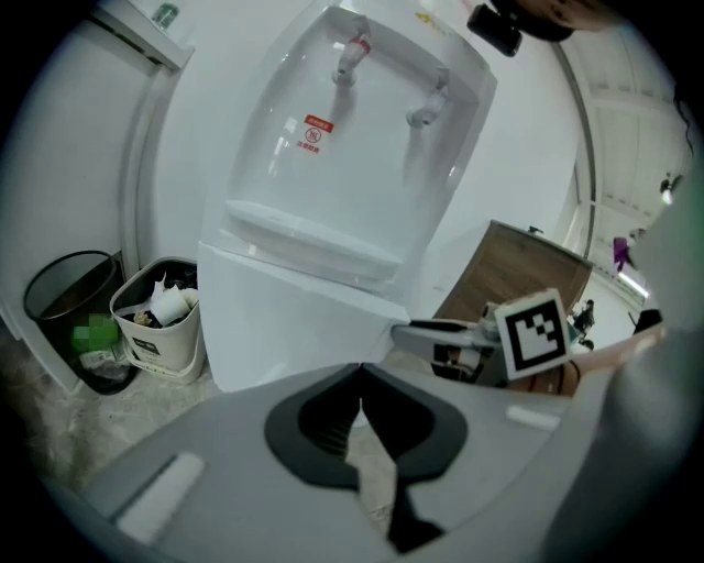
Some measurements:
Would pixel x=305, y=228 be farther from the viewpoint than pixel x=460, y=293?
No

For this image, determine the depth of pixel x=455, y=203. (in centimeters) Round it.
About 52 cm

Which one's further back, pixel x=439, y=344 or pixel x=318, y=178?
Pixel x=318, y=178

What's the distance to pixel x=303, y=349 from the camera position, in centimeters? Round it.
About 20 cm

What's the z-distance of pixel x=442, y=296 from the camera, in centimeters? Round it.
About 75 cm

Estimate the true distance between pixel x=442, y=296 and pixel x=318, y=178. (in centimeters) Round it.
About 77 cm

